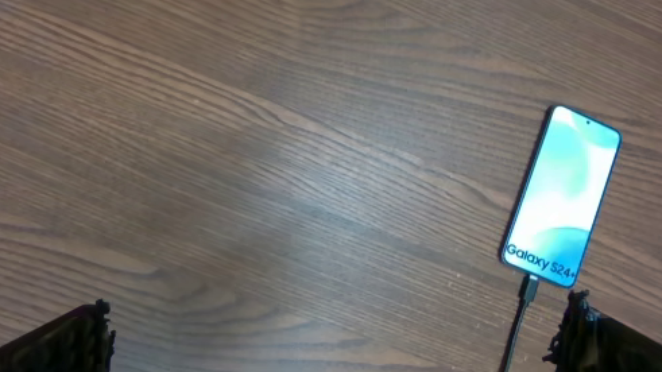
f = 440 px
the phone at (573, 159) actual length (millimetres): 155
